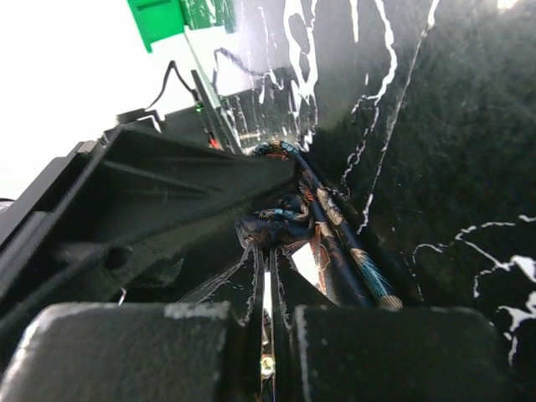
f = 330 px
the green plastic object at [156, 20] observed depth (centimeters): 41.1
